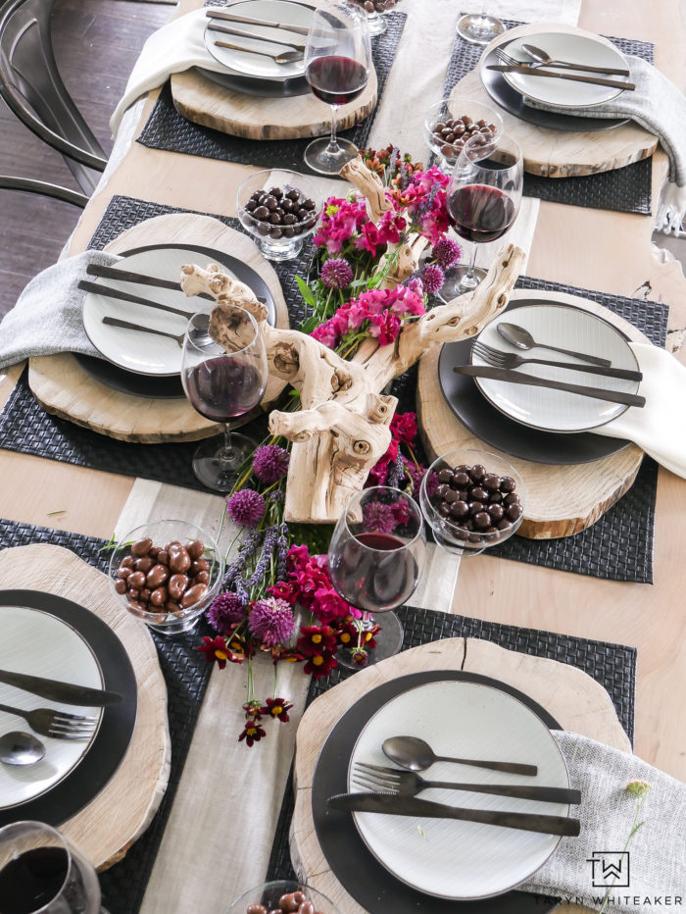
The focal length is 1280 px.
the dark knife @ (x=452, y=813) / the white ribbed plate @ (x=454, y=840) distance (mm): 26
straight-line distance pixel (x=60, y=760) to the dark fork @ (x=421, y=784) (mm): 334
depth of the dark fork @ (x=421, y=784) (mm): 1161
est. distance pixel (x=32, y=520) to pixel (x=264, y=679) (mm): 324
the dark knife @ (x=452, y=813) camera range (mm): 1138
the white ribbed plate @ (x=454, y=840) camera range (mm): 1142
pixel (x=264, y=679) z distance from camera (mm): 1295
